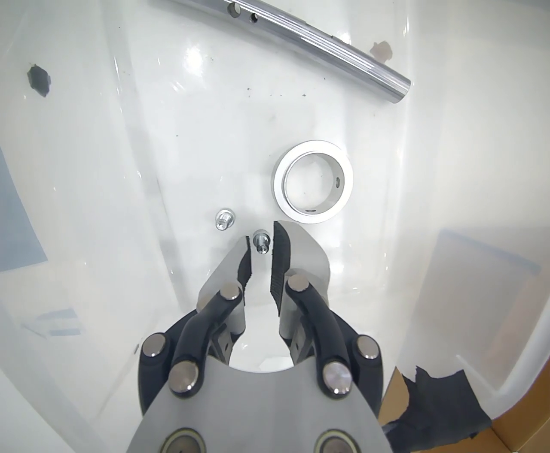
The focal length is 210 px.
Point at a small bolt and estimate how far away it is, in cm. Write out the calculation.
Location: (261, 243)
Edges: (259, 253), (263, 229)
Span in pixels = sqrt((263 - 259)**2 + (253 - 229)**2) = 24 px
True span ~ 1.7 cm
Distance from the camera = focal length * true span / span in pixels = 210 * 1.7 / 24 = 14.9 cm
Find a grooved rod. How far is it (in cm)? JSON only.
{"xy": [309, 38], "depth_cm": 10.0}
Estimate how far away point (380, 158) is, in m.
0.143
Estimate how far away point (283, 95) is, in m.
0.123
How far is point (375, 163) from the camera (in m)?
0.144
